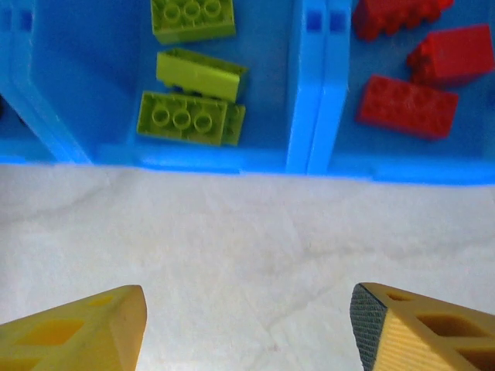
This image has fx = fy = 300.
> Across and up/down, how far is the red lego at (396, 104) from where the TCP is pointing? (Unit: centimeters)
Needs 10.9 centimeters to the right and 2.9 centimeters up to point at the red lego at (396, 104).
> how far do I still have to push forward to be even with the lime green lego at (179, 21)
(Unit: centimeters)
About 20.2 centimeters along the axis.
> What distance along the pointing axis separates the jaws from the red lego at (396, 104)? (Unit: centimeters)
15.7 centimeters or so.
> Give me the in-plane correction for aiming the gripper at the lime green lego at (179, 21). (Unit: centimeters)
Adjust 5.3 centimeters to the left and 8.4 centimeters up.
